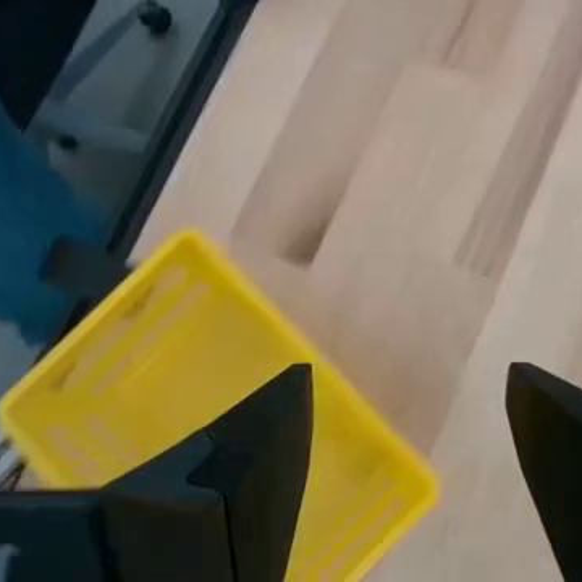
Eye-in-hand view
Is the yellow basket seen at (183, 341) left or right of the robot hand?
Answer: Left, judging by the image.
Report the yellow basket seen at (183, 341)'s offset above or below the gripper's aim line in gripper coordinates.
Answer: Shift 2.4 in down.
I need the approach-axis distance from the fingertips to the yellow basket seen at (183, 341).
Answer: Approximately 5.8 in.
